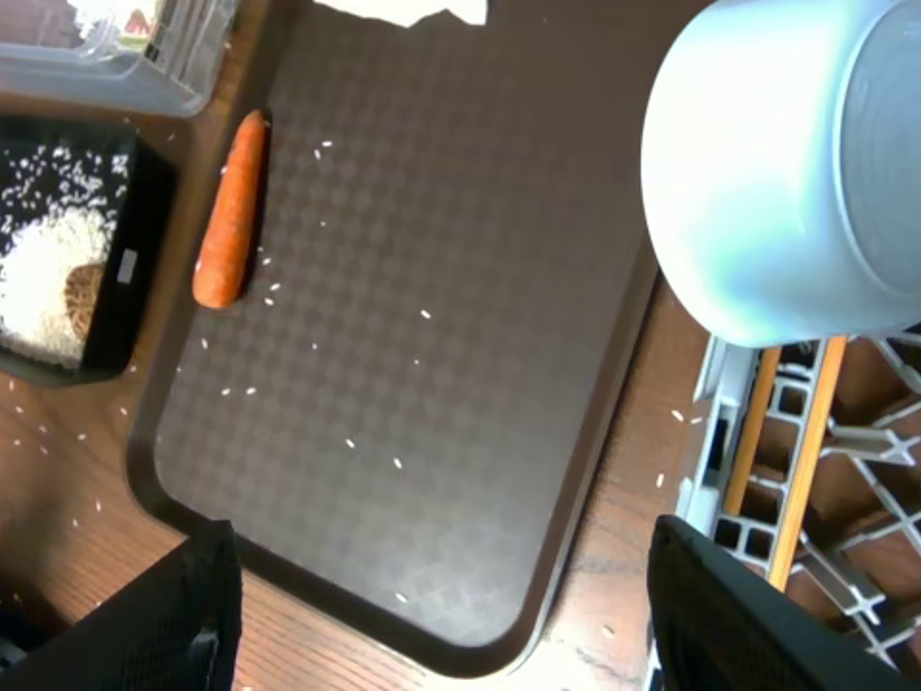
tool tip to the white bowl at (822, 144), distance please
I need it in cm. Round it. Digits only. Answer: 14
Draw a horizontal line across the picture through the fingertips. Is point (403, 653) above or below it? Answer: below
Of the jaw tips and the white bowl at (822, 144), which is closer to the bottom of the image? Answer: the jaw tips
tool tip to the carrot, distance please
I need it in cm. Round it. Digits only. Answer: 35
